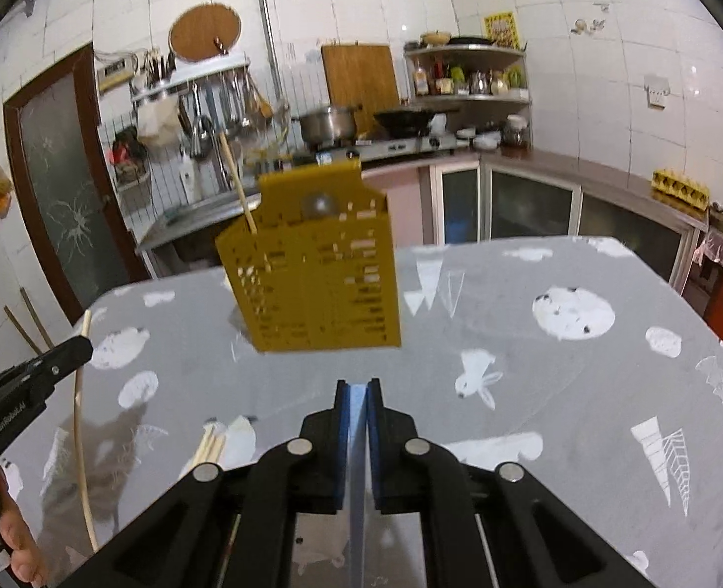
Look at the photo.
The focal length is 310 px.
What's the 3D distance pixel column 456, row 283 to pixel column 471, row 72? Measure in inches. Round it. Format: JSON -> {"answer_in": 73}
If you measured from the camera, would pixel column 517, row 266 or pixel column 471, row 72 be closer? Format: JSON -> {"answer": "pixel column 517, row 266"}
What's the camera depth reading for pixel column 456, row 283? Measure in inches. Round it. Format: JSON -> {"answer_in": 14}
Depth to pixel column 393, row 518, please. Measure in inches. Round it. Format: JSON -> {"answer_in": 6}
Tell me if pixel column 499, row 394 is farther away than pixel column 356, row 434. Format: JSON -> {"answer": true}
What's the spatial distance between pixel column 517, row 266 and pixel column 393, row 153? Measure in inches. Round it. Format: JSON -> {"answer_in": 39}
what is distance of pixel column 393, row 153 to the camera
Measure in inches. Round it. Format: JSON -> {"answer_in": 47}
